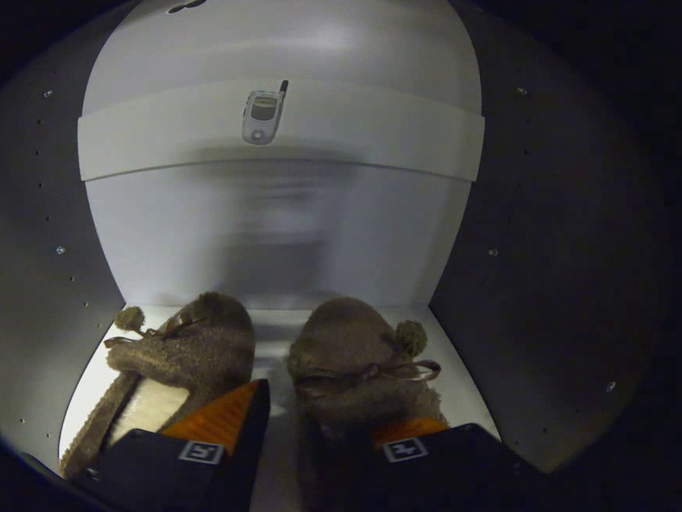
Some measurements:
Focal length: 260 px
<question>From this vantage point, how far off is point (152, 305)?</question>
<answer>24.3cm</answer>
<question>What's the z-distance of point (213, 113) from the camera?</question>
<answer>15.4cm</answer>
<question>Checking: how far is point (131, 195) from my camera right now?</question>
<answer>16.9cm</answer>
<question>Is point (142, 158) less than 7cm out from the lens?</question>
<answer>No</answer>
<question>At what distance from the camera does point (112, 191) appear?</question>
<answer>16.0cm</answer>
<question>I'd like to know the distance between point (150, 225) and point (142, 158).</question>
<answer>7.5cm</answer>
